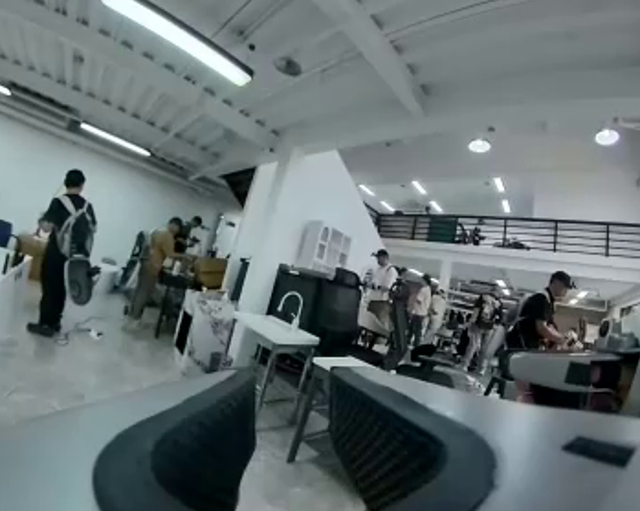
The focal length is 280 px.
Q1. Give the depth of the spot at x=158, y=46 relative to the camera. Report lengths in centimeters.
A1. about 188 centimeters

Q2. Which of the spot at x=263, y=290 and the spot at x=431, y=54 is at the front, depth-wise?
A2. the spot at x=431, y=54

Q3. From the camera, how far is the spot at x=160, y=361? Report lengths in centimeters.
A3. about 256 centimeters

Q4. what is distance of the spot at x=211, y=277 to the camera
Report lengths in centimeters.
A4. about 375 centimeters

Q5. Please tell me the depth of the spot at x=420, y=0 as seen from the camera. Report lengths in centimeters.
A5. about 121 centimeters

